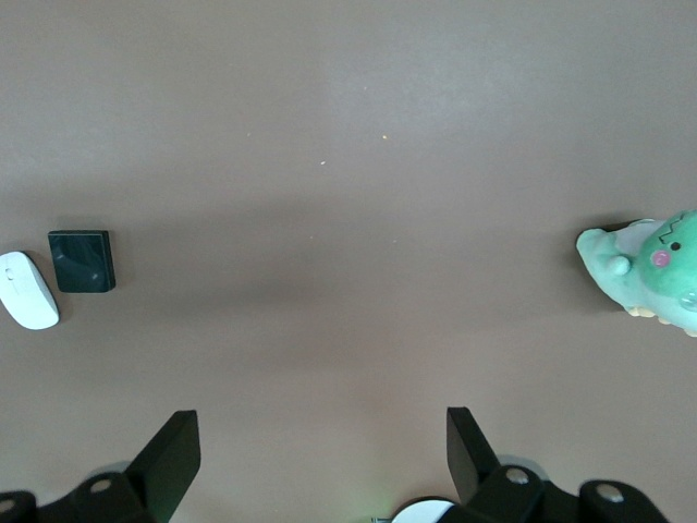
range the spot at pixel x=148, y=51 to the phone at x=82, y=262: 28.1 centimeters
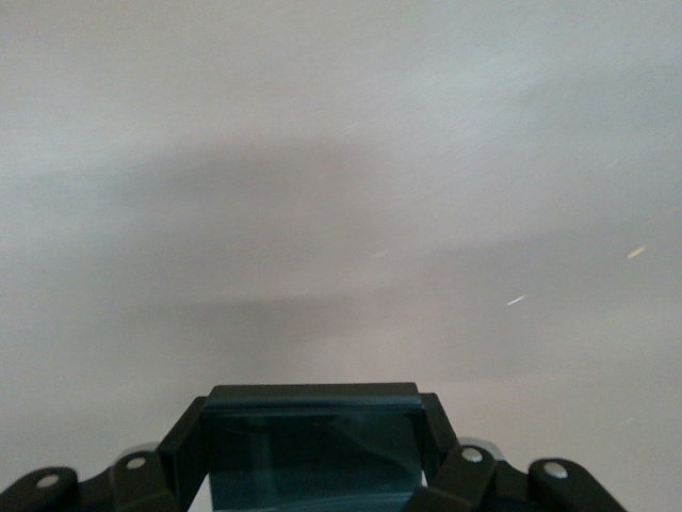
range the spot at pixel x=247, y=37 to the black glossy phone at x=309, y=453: 21.7 centimeters
